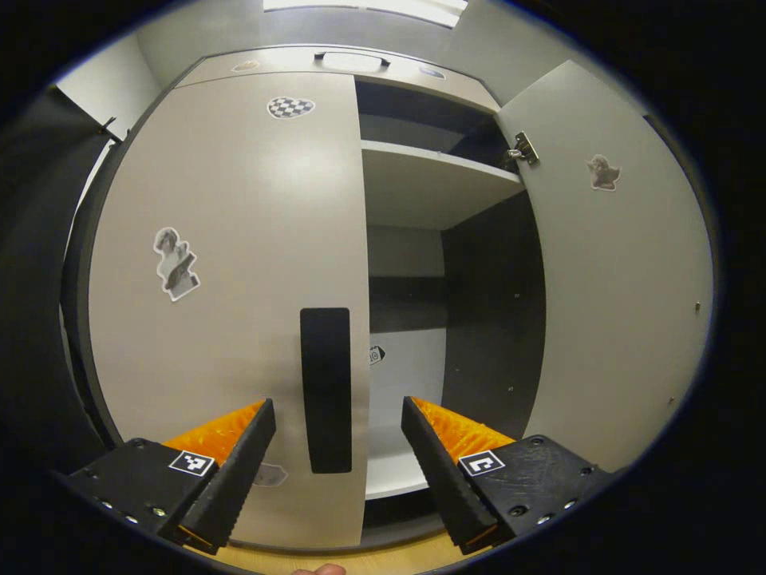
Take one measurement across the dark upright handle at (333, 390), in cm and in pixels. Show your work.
True size ~ 2.8 cm
Opposite edges: (303, 391), (351, 390)
Apparent size = sqrt((351 - 303)**2 + (391 - 390)**2) = 48 px
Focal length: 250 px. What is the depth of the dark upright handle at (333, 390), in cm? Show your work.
Distance from the camera = focal length * true size / apparent size = 250 * 2.8 / 48 = 14.6 cm
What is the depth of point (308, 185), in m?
0.181
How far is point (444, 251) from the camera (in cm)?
48.5
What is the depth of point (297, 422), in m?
0.165
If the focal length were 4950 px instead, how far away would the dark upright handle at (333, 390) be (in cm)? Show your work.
Distance from the camera = focal length * true size / apparent size = 4950 * 2.8 / 48 = 288.8 cm
